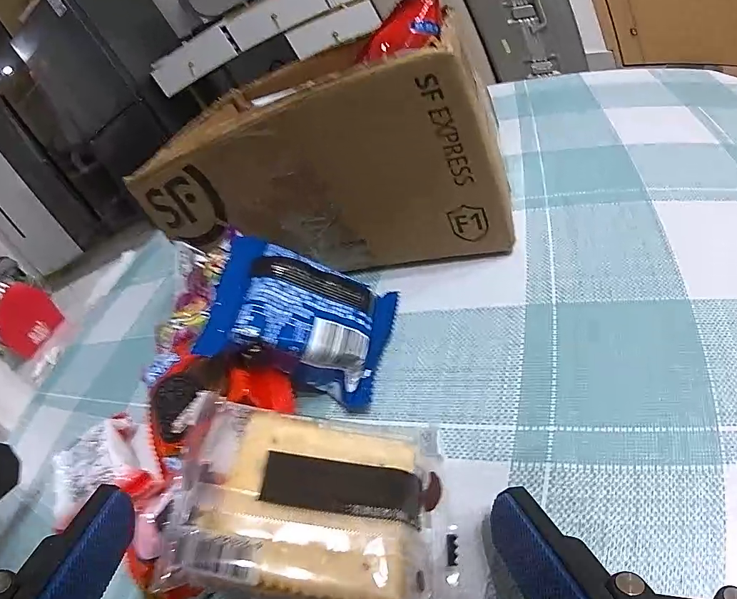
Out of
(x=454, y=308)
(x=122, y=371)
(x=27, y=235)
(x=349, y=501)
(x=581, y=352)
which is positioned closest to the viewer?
(x=349, y=501)

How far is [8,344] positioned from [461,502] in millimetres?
963

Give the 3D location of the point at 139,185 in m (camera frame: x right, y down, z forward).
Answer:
(-0.145, -0.080, 0.252)

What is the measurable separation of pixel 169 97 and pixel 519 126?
90.87 inches

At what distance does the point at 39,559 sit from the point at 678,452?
187 millimetres

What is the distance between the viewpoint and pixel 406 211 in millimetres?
226

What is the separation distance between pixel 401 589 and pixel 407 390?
93 millimetres

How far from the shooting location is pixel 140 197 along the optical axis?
260mm

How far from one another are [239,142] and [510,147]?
21.6cm

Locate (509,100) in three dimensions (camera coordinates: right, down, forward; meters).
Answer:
(0.150, -0.210, 0.408)

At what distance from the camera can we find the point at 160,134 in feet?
6.97

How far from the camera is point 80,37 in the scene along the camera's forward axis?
1.68 m

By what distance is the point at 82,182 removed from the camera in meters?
2.44

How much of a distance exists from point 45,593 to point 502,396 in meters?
0.16

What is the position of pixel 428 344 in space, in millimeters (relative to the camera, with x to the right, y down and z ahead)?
(28, 21, 205)

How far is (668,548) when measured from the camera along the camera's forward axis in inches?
3.85

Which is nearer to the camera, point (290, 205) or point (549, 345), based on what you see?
point (549, 345)

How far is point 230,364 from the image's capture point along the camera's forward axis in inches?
7.30

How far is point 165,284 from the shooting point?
0.45 metres

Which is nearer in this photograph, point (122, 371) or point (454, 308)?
point (454, 308)

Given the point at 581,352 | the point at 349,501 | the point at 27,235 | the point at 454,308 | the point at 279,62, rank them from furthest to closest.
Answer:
the point at 27,235 > the point at 279,62 > the point at 454,308 > the point at 581,352 > the point at 349,501

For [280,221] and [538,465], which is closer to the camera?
[538,465]

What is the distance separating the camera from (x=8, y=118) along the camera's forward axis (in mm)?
2047
